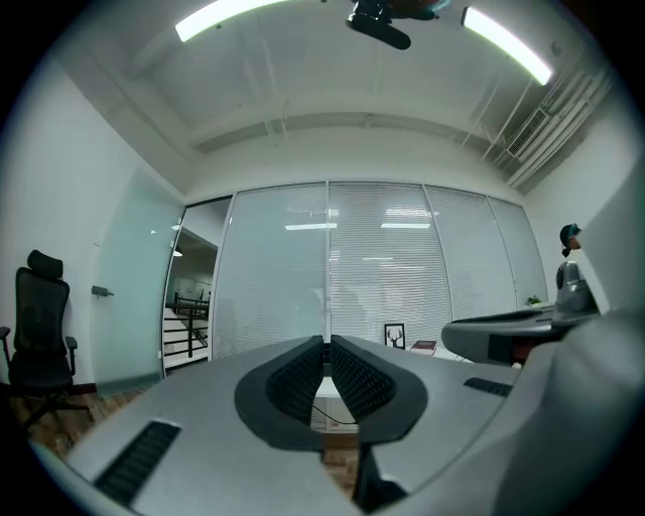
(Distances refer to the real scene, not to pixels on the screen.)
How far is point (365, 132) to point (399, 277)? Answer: ~6.5 ft.
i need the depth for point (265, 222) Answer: ~4.6 ft.
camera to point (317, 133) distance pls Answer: ~5.7 ft.
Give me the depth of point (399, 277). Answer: ~3.8 ft.
